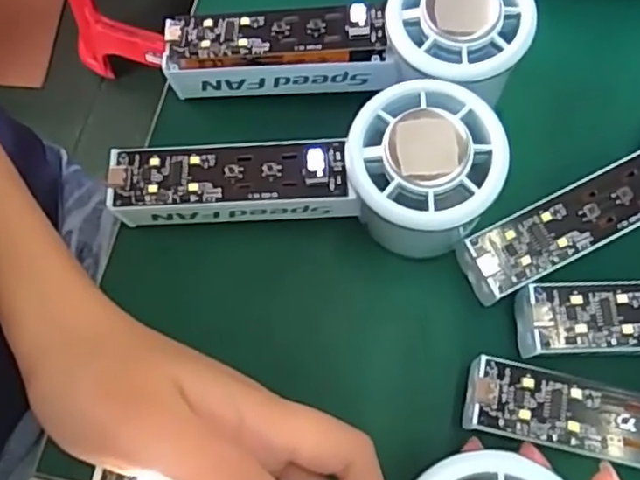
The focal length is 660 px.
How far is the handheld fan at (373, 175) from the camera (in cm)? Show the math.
Opposite edges: (109, 168), (510, 168)
Actual size ~ 16.1 cm
Size in the image = 510 - 109 = 401 px
Depth = focal length * actual size / size in the image = 660 * 16.1 / 401 = 26.5 cm
